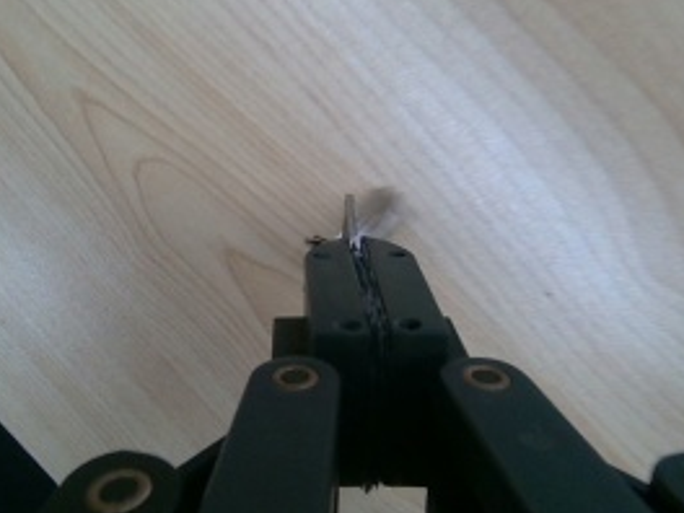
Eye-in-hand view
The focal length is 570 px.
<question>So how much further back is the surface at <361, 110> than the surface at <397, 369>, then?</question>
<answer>10.4cm.</answer>
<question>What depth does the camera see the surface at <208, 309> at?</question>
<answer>19.1cm.</answer>
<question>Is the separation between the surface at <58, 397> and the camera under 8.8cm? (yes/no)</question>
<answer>No.</answer>
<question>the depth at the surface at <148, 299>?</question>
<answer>19.1cm.</answer>
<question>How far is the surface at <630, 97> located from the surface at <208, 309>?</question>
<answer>15.6cm.</answer>
